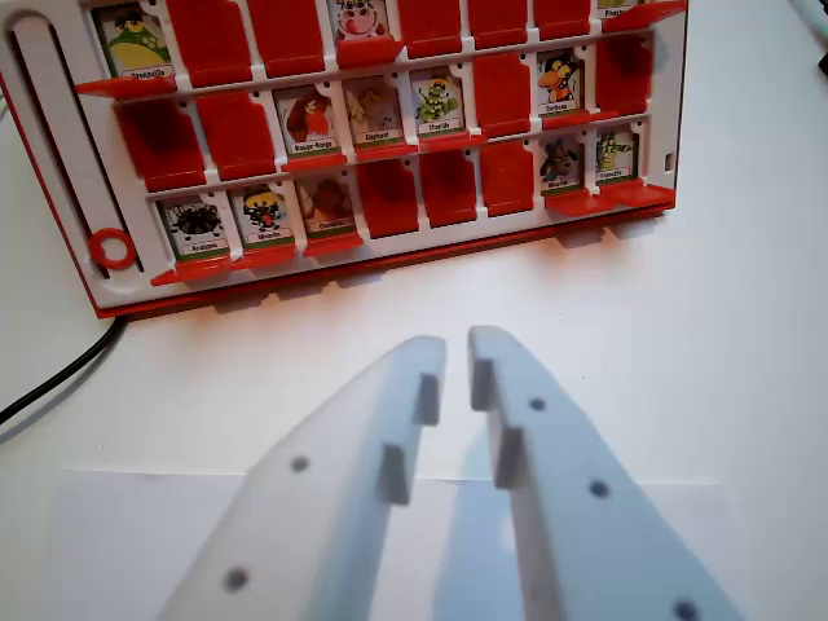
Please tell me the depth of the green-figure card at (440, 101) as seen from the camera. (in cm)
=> 21.7 centimetres
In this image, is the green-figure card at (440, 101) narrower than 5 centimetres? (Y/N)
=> Y
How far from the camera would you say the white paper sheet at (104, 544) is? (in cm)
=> 18.9 centimetres
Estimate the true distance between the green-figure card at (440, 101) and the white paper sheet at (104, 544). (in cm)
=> 24.8 centimetres
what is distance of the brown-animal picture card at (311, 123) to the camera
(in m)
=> 0.212 metres
